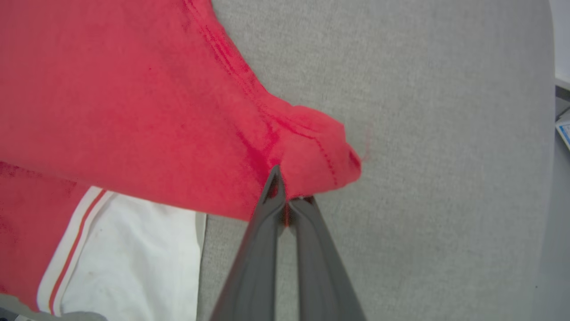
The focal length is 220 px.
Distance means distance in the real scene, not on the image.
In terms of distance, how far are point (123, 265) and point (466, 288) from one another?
0.273 metres

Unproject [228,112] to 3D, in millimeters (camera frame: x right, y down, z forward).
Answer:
(-42, -35, 166)

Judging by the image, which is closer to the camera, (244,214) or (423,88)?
(244,214)

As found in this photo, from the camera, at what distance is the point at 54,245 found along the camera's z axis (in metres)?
0.152

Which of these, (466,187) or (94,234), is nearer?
(94,234)

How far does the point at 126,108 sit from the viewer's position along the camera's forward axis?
0.538 ft

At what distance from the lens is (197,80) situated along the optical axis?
0.168m

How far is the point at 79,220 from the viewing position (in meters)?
0.155

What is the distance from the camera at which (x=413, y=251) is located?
6.81 inches

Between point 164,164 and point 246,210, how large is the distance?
0.229 feet

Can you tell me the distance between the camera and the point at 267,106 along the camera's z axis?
0.166 meters

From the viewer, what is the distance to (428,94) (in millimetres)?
186

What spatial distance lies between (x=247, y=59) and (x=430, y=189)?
18.4 cm

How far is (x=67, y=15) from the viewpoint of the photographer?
0.166m

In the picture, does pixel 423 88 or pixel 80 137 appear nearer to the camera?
pixel 80 137

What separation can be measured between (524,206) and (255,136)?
0.246 metres

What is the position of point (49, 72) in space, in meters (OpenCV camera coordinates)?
(-0.183, -0.066, 0.161)

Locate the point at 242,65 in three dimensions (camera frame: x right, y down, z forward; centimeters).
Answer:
(-3.2, -7.2, 17.0)

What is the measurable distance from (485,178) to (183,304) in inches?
10.57

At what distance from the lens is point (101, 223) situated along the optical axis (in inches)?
6.15

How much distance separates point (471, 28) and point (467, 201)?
16.6cm
